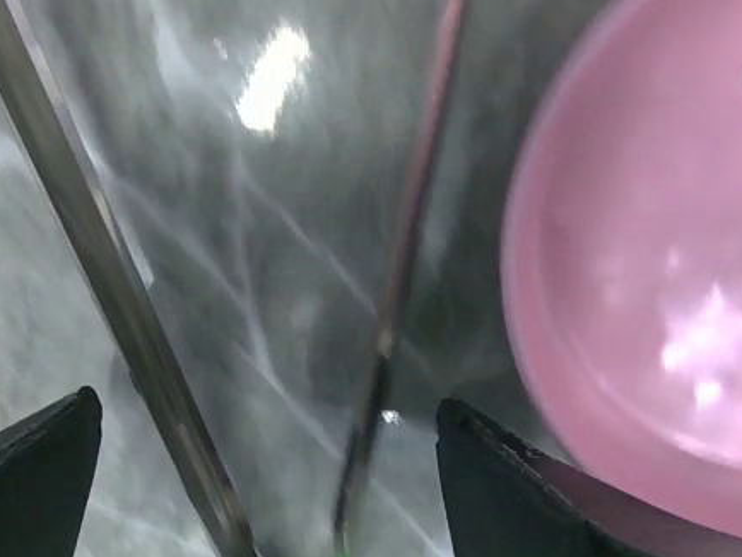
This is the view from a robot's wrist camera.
Question: From where this photo was taken, how far away is the pink plate located at (x=674, y=258)? Use millimeters.
Answer: ~123 mm.

Question: does the tool need to go right to center on the pink plate located at (x=674, y=258)
Answer: Yes.

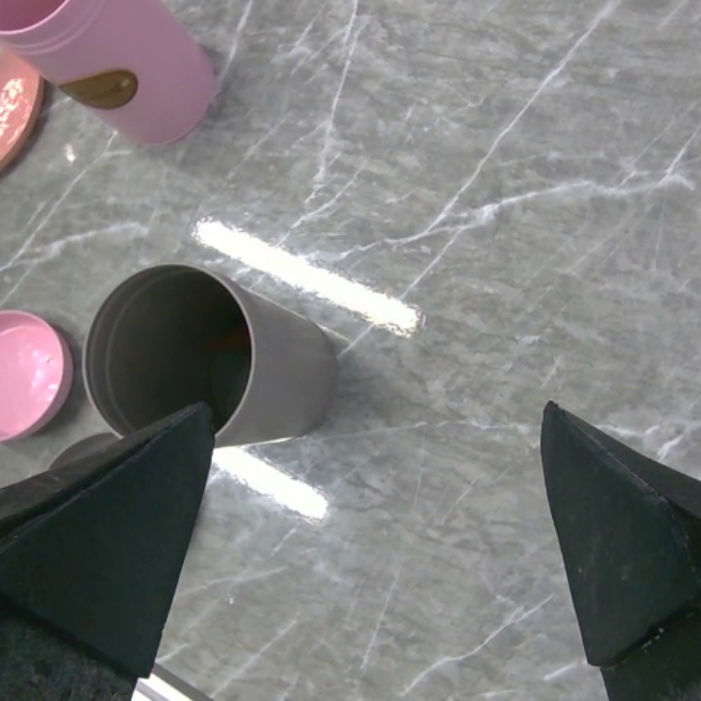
Question: From where this photo was taken, how far away is the pink container located at (x=121, y=54)? Use millimeters.
Answer: ~401 mm.

Question: does the tool need to go right to center on the grey container located at (x=180, y=336)
Answer: No.

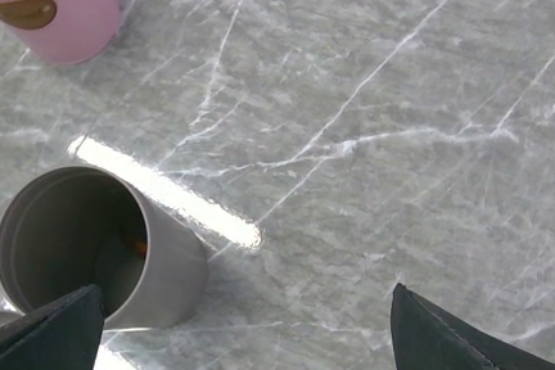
Question: From where this photo was taken, how far away is the grey container located at (x=79, y=229)? Use millimeters.
Answer: ~409 mm.

Question: does the tool need to go right to center on the grey container located at (x=79, y=229)
Answer: No.

